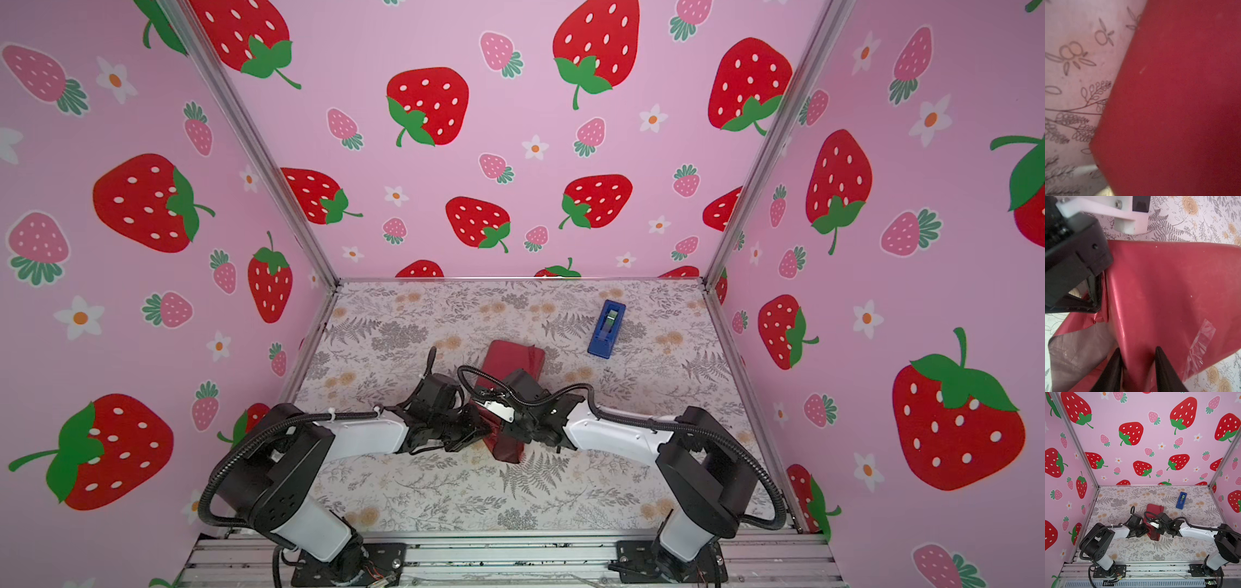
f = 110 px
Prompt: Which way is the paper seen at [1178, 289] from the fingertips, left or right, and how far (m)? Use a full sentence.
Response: The off-center distance of the paper seen at [1178, 289] from the gripper centerline is 0.04 m right.

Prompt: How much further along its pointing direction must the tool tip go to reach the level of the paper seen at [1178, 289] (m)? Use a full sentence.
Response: Along the tool axis, the paper seen at [1178, 289] sits beyond the tool tip by 0.04 m.

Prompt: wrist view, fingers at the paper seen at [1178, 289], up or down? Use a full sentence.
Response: In the camera picture, the vertical way to aim at the paper seen at [1178, 289] is up.

